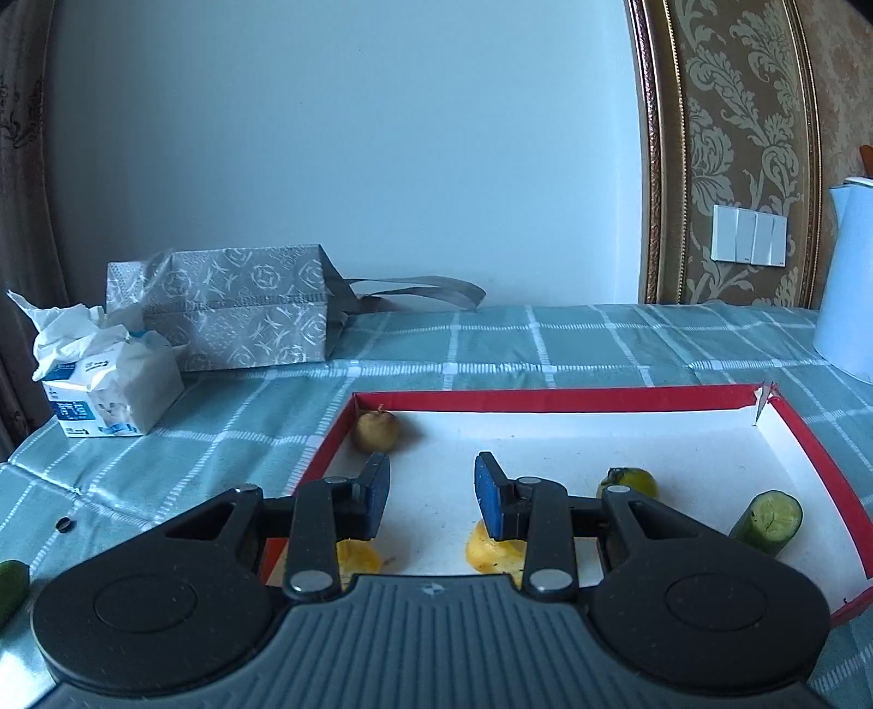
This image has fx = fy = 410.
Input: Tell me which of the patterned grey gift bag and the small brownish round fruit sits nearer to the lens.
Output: small brownish round fruit
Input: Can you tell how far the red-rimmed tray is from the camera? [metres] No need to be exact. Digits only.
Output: 0.27
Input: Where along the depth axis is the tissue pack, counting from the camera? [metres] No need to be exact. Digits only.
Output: 0.27
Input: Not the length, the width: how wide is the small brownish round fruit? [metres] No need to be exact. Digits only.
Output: 0.03
